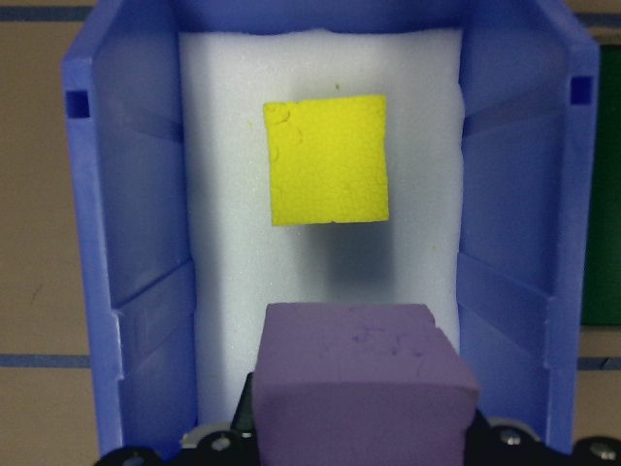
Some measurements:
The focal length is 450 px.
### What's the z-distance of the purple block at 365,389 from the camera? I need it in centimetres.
About 12.3 cm from the camera.

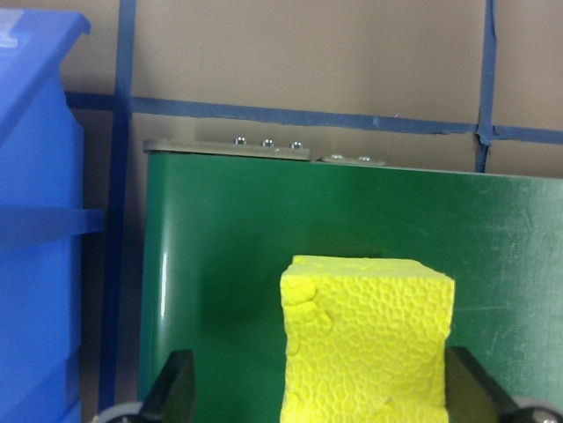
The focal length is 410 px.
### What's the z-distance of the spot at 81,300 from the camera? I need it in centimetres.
About 25.4 cm from the camera.

